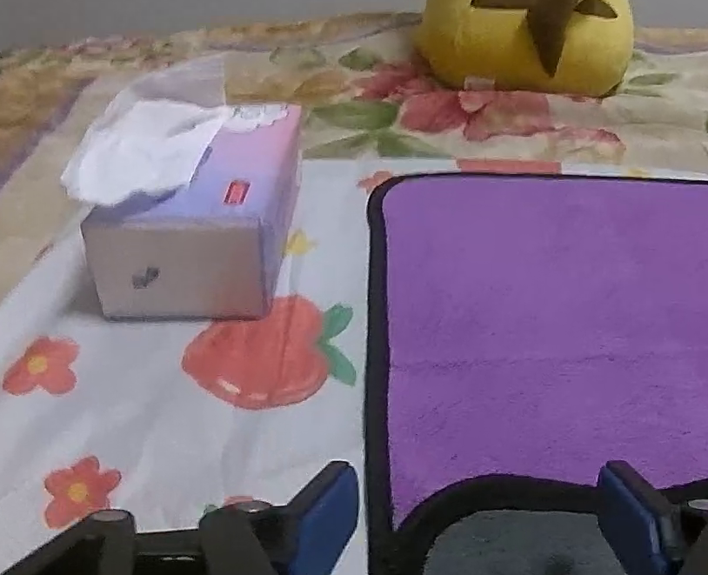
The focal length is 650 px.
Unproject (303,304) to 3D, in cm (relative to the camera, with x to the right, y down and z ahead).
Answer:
(-2.5, 0.8, 32.2)

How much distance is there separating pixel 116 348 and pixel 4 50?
5.717 feet

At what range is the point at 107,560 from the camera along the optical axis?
0.272ft

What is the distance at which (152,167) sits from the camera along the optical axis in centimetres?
30.6

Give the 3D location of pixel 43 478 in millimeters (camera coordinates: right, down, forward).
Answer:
(-129, 73, 232)

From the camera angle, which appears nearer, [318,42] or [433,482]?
[433,482]

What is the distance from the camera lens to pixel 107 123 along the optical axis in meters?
0.32

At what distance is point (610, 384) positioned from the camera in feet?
0.86

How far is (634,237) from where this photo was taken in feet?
1.19

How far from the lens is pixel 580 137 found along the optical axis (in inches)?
21.29

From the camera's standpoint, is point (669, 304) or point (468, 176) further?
point (468, 176)

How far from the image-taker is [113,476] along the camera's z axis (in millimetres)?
234

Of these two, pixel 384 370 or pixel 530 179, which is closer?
pixel 384 370

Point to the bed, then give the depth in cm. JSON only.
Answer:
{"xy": [145, 420], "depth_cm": 25.9}

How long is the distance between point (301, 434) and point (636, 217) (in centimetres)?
26.1

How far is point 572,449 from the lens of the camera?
9.18 inches

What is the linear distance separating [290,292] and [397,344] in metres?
0.07

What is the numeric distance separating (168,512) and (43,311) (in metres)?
0.16
